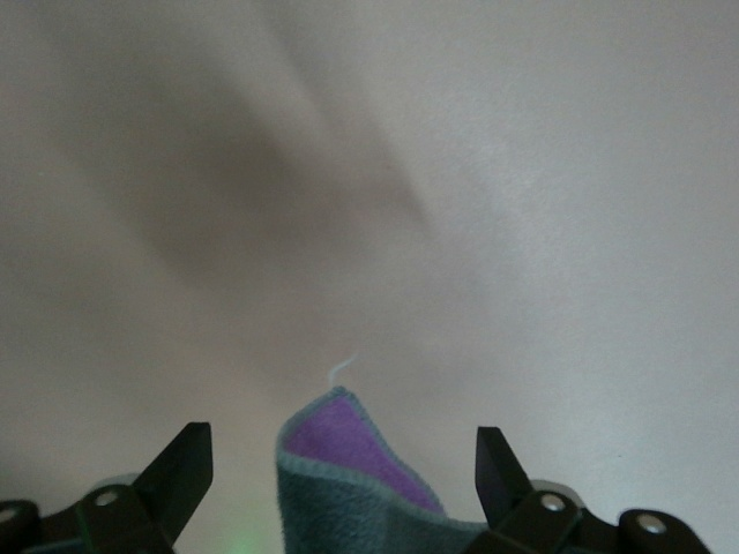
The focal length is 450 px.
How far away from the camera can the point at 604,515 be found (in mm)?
532

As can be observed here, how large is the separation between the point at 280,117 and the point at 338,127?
3.6 cm

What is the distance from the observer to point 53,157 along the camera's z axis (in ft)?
0.917

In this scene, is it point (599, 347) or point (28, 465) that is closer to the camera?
point (599, 347)

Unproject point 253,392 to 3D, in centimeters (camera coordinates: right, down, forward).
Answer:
(-10.8, 10.0, 40.2)

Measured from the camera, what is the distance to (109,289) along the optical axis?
0.336 metres

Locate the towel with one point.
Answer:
[346,463]

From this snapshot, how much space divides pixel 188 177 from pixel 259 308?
0.112 metres

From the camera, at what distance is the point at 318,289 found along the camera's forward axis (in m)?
0.341

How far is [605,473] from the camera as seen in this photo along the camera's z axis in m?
0.485

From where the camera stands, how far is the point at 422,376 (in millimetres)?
395

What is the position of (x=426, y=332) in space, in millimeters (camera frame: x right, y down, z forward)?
(44, 42, 368)

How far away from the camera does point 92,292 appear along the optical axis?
1.107 feet

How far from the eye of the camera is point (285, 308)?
350 millimetres

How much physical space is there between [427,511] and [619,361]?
0.969 feet

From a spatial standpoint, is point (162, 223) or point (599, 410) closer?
point (162, 223)

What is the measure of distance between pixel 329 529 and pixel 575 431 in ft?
1.211

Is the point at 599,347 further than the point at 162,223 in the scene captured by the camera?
Yes
